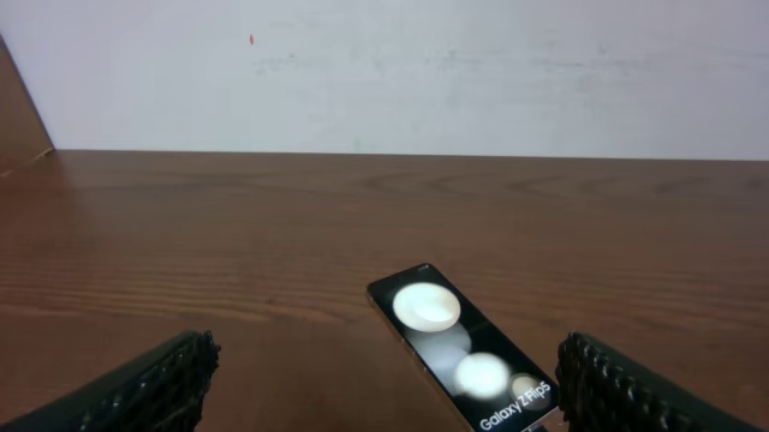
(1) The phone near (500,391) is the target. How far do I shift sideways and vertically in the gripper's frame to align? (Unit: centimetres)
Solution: 7.5 cm to the right, 14.5 cm down
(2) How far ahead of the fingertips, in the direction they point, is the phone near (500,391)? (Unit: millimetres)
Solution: 109 mm
